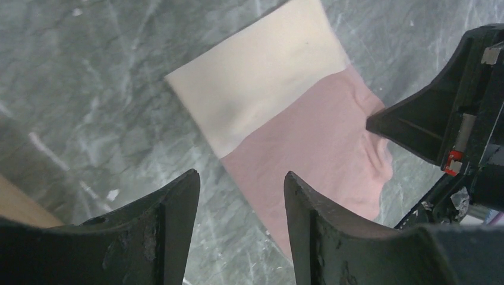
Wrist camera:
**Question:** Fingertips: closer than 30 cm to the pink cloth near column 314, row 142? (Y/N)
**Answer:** Y.

